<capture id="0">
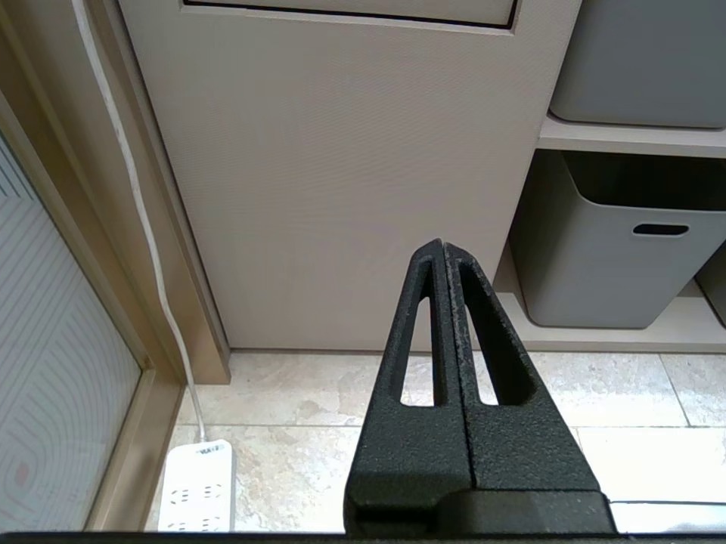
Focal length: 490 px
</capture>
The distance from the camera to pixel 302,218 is 62.4 centimeters.
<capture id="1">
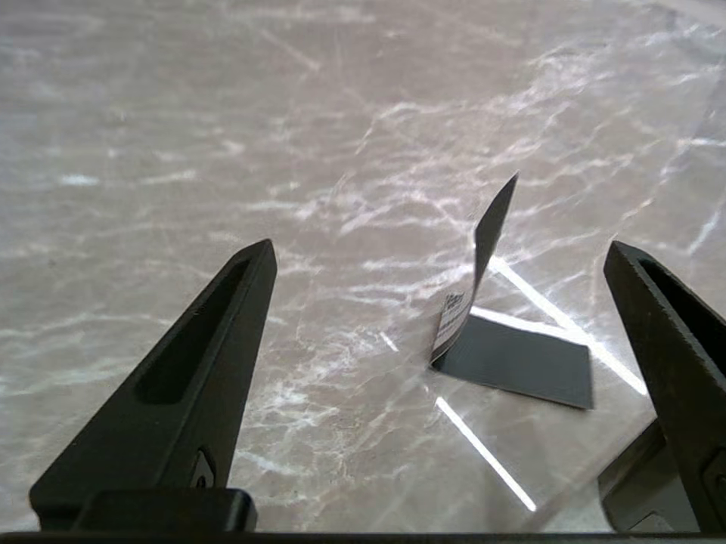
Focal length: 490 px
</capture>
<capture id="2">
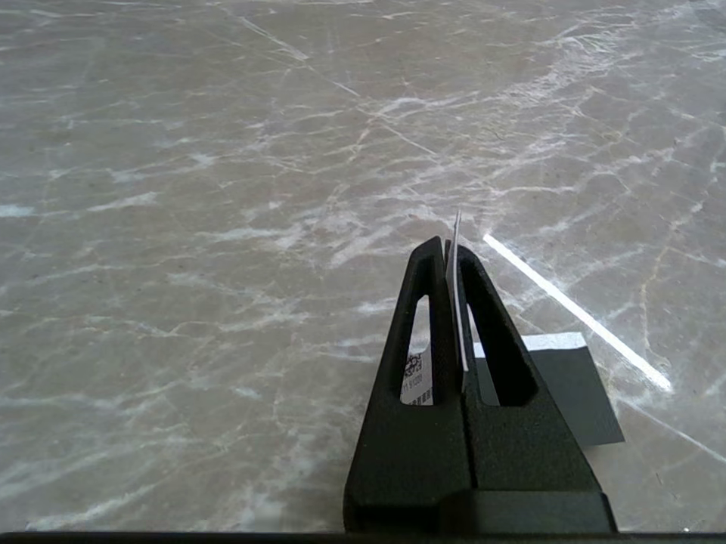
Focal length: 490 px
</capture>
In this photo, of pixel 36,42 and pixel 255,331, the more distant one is pixel 36,42.
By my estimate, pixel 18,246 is 18.8 centimeters from the camera.
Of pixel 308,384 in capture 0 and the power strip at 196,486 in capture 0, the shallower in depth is the power strip at 196,486 in capture 0.
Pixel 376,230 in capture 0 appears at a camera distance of 63.7 centimeters.
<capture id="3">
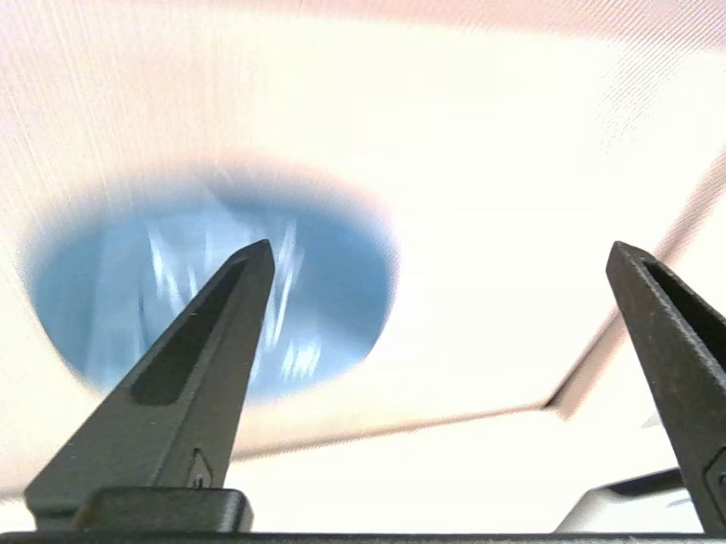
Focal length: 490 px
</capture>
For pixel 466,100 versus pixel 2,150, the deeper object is pixel 466,100.
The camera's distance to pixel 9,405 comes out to 15.1 centimeters.
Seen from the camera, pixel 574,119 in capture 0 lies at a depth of 55.5 centimeters.
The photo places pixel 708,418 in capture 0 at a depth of 78.4 centimeters.
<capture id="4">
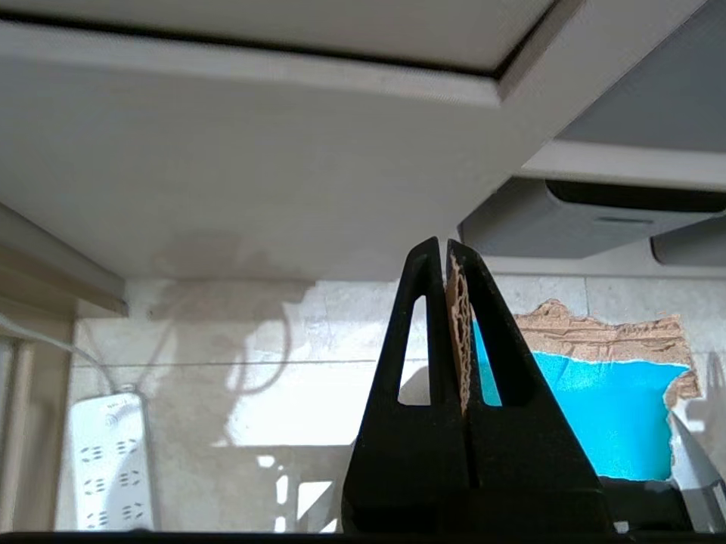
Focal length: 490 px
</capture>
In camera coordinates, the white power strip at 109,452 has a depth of 70.2 centimeters.
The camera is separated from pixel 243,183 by 39.4 centimeters.
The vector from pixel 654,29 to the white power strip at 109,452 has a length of 77.5 centimeters.
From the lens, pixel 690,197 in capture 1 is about 29.5 centimeters away.
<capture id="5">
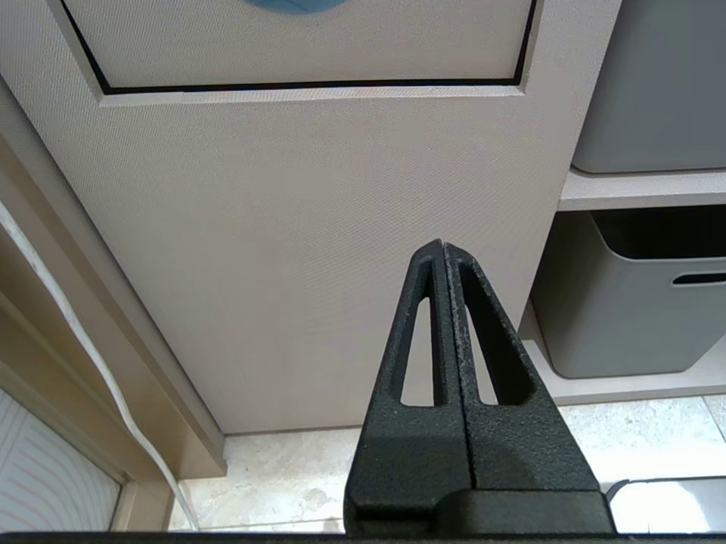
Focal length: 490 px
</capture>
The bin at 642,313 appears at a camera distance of 61.1 centimeters.
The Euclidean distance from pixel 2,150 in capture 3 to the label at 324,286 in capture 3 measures 8.1 centimeters.
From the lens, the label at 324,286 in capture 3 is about 15.0 centimeters away.
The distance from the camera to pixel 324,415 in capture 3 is 21.1 centimeters.
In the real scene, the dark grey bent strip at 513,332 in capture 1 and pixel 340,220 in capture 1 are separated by 9.9 centimeters, point to point.
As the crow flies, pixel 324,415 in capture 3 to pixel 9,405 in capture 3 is 10.8 centimeters.
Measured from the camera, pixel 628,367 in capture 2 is 16.6 centimeters away.
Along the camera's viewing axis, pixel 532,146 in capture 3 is 13.6 centimeters out.
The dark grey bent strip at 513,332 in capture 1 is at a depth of 19.8 centimeters.
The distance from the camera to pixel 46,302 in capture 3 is 13.0 centimeters.
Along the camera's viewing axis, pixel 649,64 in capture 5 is 37.0 centimeters out.
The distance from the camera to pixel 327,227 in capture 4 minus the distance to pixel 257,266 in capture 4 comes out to -16.7 centimeters.
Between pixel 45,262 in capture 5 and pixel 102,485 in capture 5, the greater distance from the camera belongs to pixel 102,485 in capture 5.
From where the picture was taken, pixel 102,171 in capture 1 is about 25.2 centimeters away.
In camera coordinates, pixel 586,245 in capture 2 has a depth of 21.5 centimeters.
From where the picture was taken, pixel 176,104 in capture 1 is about 31.6 centimeters away.
